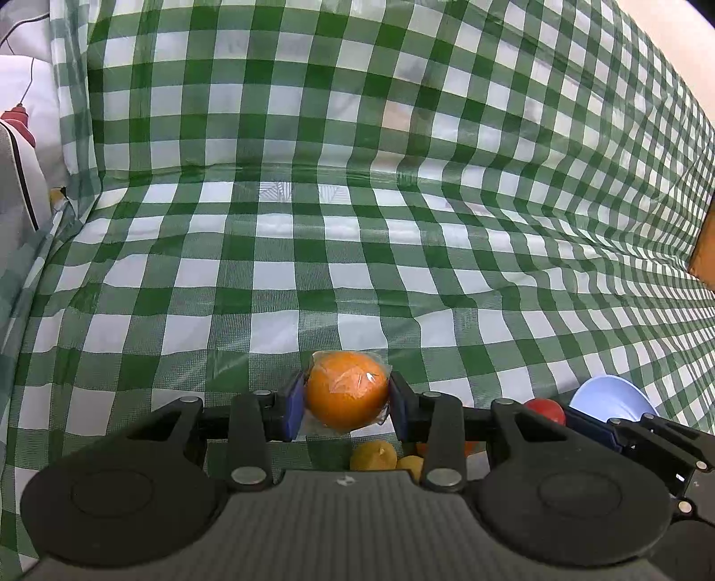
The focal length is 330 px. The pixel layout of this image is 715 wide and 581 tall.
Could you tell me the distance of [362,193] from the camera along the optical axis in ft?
1.141

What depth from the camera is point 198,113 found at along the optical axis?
0.268 metres

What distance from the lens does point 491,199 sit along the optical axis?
0.406 m

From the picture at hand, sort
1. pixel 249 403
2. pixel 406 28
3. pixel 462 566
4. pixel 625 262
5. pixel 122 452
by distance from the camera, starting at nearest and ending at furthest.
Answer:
1. pixel 462 566
2. pixel 122 452
3. pixel 249 403
4. pixel 406 28
5. pixel 625 262

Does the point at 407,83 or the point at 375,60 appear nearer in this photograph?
the point at 375,60

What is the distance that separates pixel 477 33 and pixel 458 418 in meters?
0.387

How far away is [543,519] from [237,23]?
0.370m

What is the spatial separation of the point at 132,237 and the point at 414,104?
0.314 meters

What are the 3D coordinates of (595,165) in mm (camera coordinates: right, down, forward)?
(392, -210, 387)

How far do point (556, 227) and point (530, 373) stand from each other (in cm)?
28.5

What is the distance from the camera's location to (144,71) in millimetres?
218

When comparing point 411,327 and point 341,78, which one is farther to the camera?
point 341,78

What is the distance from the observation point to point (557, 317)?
29.6 centimetres

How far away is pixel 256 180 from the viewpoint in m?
0.325

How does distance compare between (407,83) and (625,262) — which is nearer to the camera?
(407,83)

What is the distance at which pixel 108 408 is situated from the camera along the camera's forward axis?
151 millimetres

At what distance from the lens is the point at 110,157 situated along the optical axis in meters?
0.262

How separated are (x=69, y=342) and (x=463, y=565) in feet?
0.799

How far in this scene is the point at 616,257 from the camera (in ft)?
1.294

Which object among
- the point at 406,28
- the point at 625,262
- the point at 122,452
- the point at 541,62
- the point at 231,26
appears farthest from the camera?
the point at 625,262

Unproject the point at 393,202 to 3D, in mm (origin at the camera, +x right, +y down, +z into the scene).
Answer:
(49, -103, 347)

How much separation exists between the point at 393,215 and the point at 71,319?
0.304m

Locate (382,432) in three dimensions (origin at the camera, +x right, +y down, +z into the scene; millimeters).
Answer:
(21, 85, 197)
